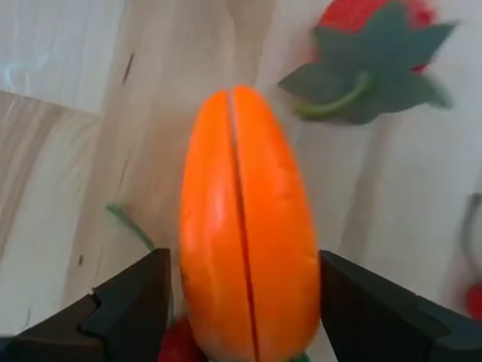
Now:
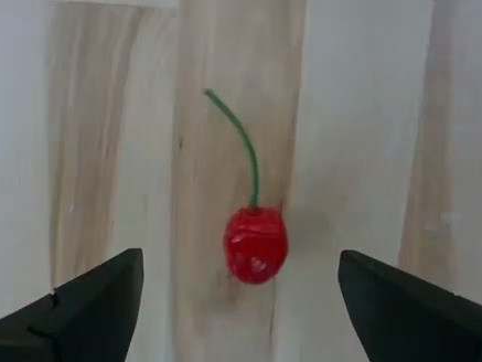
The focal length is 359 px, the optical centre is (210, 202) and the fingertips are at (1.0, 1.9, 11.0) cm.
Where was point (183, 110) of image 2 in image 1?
[88, 226]
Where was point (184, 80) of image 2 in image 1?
[95, 194]
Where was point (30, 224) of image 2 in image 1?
out of view
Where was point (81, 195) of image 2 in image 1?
out of view
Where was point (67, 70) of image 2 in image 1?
out of view
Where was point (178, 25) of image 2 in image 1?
[97, 133]
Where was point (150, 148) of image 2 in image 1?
[43, 260]
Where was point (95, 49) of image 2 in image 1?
out of view
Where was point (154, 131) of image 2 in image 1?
[51, 243]
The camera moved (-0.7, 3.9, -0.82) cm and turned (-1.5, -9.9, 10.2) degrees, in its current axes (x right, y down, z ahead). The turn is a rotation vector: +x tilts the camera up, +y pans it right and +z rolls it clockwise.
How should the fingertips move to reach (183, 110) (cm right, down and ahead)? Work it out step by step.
Match in image 1: (88, 226)
Lens distortion: small
Without the rotation = (88, 226) rotated by (1.5, 9.9, -10.2) degrees = (159, 231)
Shift in y = 231 - 110 = 121 px
Pixels from centre = 231 - 202 = 29 px
Depth = (focal length * move down - pixels from centre * move ahead) / shift = (359 * 3.9 - 29 * (-0.82)) / 121 = (1400.1 - (-23.78)) / 121 = 1423.88 / 121 = 11.8 cm
Right of the camera = (x - centre x) * depth / focal length = (183 - 210) * 11.8 / 359 = -0.9 cm
Down from the camera = (y - centre y) * depth / focal length = (110 - 202) * 11.8 / 359 = -3.0 cm
Offset = (right, down, depth) - fingertips = (-0.9, -3.0, 11.8) - (1.0, 1.9, 11.0) = (-1.9, -4.9, 0.8) cm
If I closed now, would that point be between the fingertips? no
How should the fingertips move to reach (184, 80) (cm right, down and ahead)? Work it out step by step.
Match in image 1: (95, 194)
Lens distortion: small
Without the rotation = (95, 194) rotated by (1.5, 9.9, -10.2) degrees = (160, 199)
Shift in y = 199 - 80 = 119 px
Pixels from centre = 199 - 202 = -3 px
Depth = (focal length * move down - pixels from centre * move ahead) / shift = (359 * 3.9 - (-3) * (-0.82)) / 119 = (1400.1 - 2.46) / 119 = 1397.64 / 119 = 11.7 cm
Right of the camera = (x - centre x) * depth / focal length = (184 - 210) * 11.7 / 359 = -0.8 cm
Down from the camera = (y - centre y) * depth / focal length = (80 - 202) * 11.7 / 359 = -4.0 cm
Offset = (right, down, depth) - fingertips = (-0.8, -4.0, 11.7) - (1.0, 1.9, 11.0) = (-1.8, -5.9, 0.7) cm
If I closed now, would that point be between the fingertips? no
